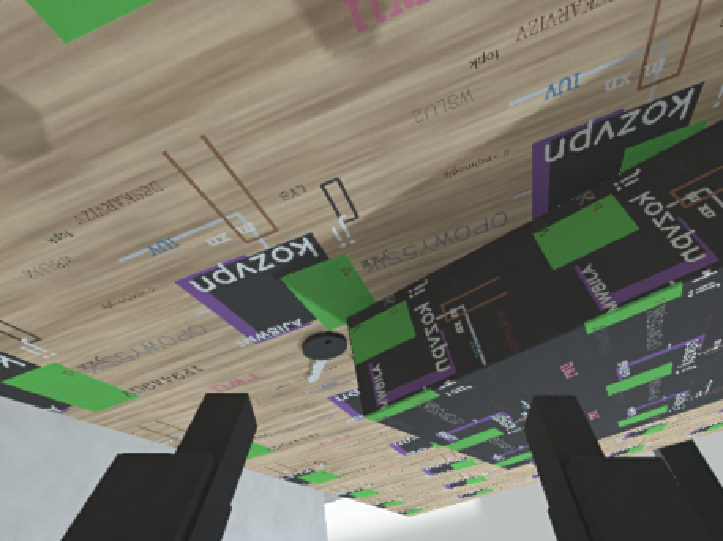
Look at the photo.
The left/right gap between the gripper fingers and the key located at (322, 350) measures 4.0 cm to the left.
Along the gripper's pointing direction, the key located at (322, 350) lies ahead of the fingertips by 8.9 cm.
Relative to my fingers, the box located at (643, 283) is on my right.
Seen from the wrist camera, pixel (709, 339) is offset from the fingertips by 15.2 cm to the right.
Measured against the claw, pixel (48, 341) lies left.
